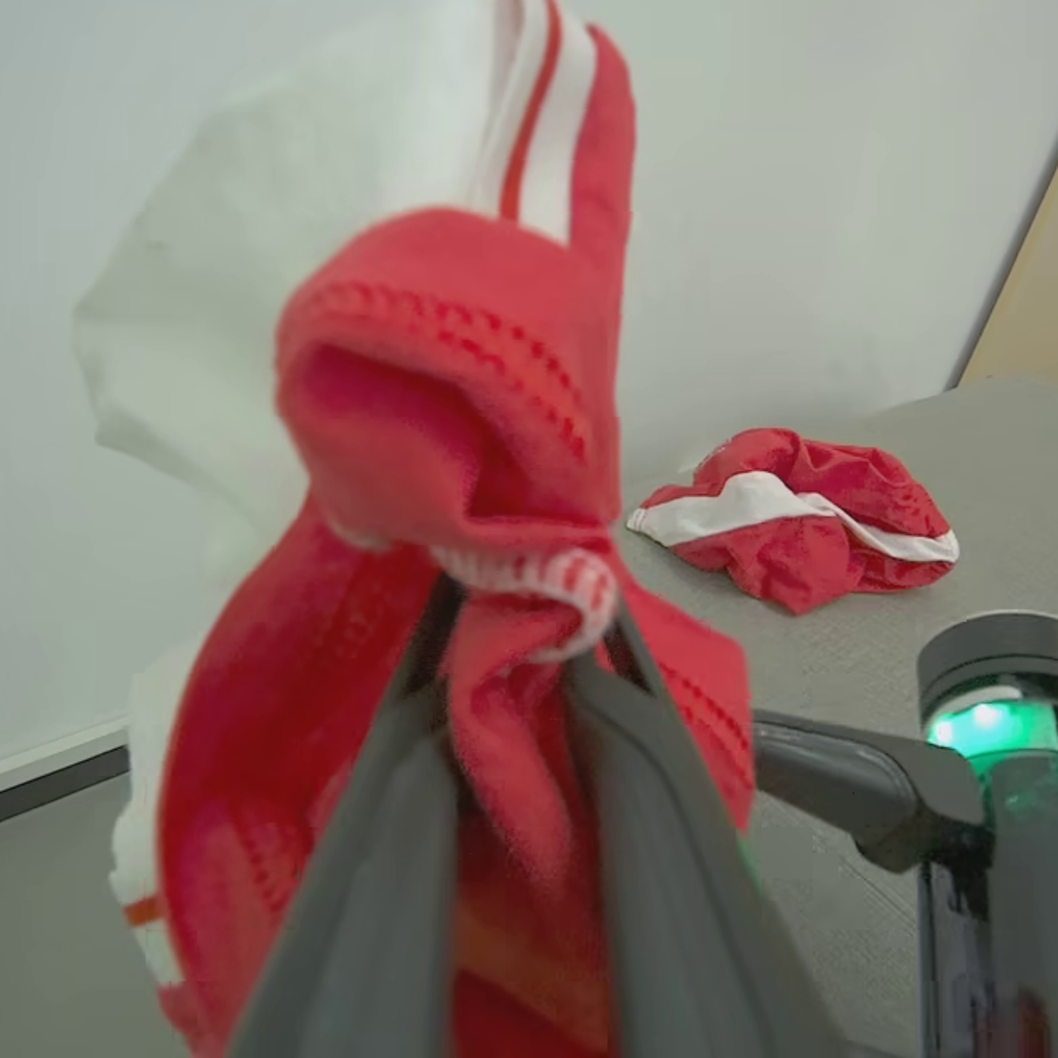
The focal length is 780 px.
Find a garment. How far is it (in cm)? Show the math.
Location: (807, 515)
Endpoints: (702, 463), (931, 582)
Apparent size = √((931 - 702)² + (582 - 463)²) = 258 px
Real size ≈ 18.5 cm
Distance = focal length × real size / apparent size = 780 × 18.5 / 258 = 55.9 cm
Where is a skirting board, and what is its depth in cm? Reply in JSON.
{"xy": [80, 759], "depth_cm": 72.1}
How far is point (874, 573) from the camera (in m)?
0.564
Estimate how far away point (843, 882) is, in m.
0.425
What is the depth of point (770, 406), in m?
1.214
